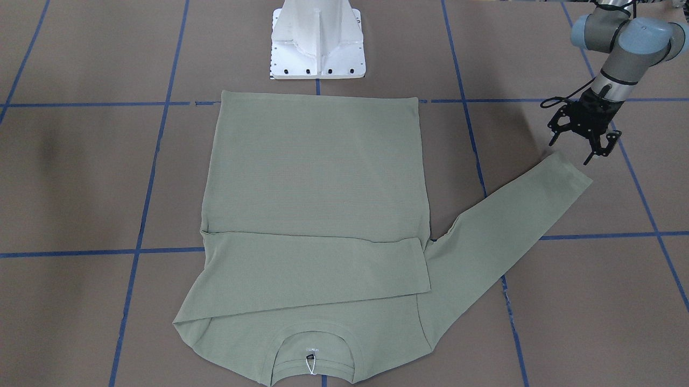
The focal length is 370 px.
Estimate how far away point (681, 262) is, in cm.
85.0
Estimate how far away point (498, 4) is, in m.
1.194
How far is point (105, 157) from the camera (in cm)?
89.8
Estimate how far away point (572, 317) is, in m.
0.789
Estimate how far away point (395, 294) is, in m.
0.785
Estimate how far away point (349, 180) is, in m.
0.900
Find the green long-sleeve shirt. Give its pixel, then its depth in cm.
(323, 266), 80.8 cm
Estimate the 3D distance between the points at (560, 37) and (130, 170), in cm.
127.4
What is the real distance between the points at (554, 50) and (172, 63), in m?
1.115
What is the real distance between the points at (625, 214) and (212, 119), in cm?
105.2
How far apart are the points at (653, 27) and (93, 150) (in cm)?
122.6
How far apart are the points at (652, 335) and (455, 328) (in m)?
0.419
